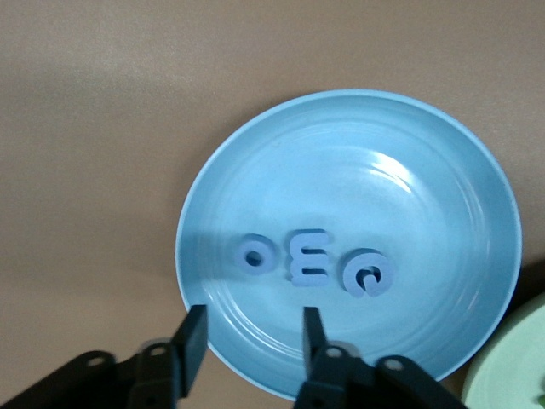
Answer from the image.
**Question:** From where this photo was taken, how far away is the blue plate at x=443, y=188?
(A) 4 in (B) 8 in
**Answer:** (B)

**Question:** What distance separates the surface at x=467, y=273 from the blue plate at x=443, y=188?
(A) 2 in (B) 4 in
**Answer:** (A)

**Question:** Tell me which of the surface at x=413, y=118 and the surface at x=43, y=363 sits nearer to the lens.
(A) the surface at x=413, y=118 (B) the surface at x=43, y=363
**Answer:** (A)

**Question:** i need the depth for the surface at x=74, y=338
(A) 10 in (B) 19 in
**Answer:** (A)

